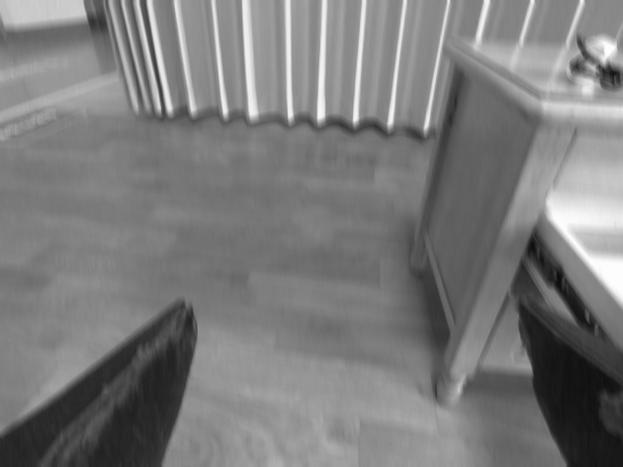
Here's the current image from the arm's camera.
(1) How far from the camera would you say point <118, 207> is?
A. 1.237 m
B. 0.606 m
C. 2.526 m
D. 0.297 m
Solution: A
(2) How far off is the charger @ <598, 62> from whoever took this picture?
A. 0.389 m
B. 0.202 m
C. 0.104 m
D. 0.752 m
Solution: A
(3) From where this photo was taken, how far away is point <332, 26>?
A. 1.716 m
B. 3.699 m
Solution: A
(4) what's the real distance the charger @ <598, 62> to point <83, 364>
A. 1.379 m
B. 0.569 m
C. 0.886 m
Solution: C
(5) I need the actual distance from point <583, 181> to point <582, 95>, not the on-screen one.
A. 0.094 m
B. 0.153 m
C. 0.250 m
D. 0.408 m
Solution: A
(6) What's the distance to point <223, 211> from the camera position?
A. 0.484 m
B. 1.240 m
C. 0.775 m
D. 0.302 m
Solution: B
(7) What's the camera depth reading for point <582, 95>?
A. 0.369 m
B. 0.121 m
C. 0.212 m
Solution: A
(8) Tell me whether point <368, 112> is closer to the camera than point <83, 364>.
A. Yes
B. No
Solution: B
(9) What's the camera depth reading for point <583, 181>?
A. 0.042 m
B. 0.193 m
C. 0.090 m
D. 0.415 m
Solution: D
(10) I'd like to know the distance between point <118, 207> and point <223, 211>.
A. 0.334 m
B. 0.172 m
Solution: A
